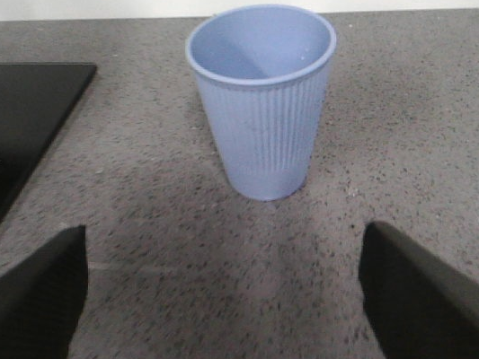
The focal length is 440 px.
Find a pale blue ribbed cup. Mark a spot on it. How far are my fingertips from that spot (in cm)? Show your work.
Where the fingertips would meet: at (230, 256), depth ≈ 11.7 cm
Pale blue ribbed cup: at (259, 58), depth ≈ 28.2 cm
Forward = object depth − fingertip depth = 28.2 − 11.7 = 16.5 cm
Right of the fingertips ≈ 1.9 cm
Down from the fingertips ≈ -8.2 cm
Total distance = √(forward² + right² + down²) = √(16.5² + 1.9² + (-8.2)²) = 18.5 cm
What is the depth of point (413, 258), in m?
0.09
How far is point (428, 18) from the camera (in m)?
0.44
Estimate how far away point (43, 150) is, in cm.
34.6
